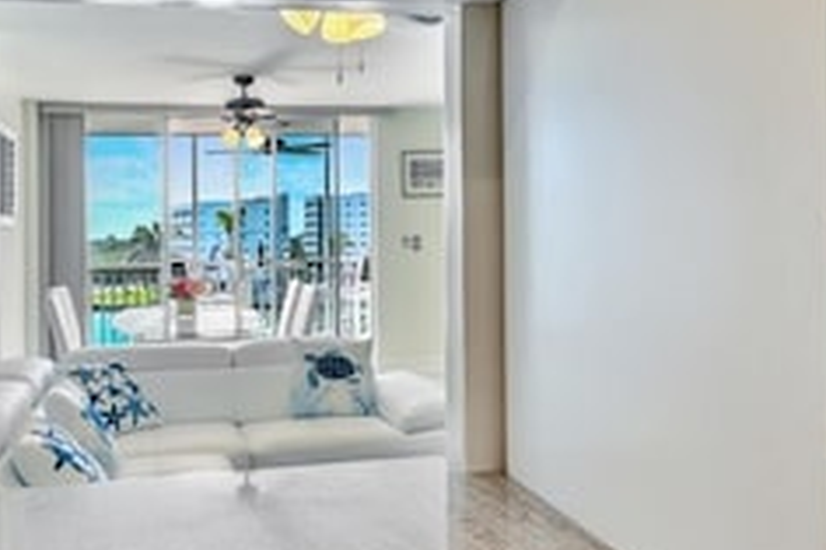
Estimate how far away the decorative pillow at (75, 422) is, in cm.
323.6
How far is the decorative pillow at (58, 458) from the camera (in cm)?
227.5
